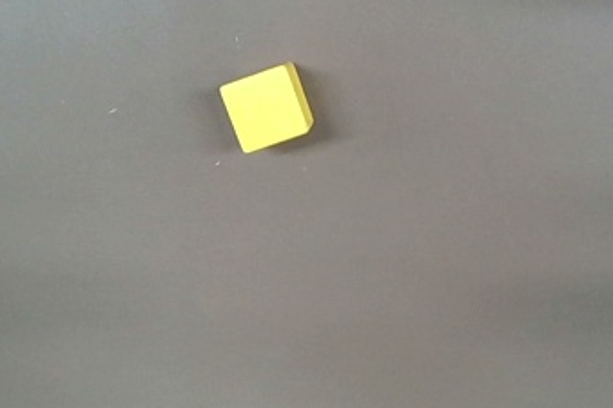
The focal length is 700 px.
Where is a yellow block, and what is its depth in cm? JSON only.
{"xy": [267, 104], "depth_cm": 47.7}
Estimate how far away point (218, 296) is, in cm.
56.4
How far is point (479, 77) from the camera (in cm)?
51.2
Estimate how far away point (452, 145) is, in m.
0.525
